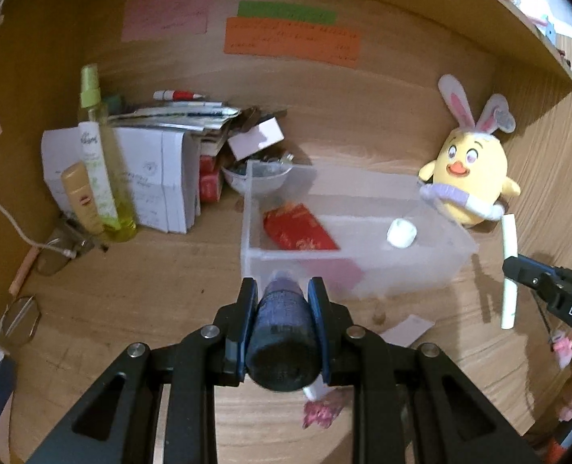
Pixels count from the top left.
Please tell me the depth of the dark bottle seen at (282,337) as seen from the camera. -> From the viewpoint of this photo, the dark bottle seen at (282,337) is 69 mm away.
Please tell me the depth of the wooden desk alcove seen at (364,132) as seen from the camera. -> From the viewpoint of this photo, the wooden desk alcove seen at (364,132) is 399 mm away.
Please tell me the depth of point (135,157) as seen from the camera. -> From the viewpoint of this photo, point (135,157) is 232 mm away.
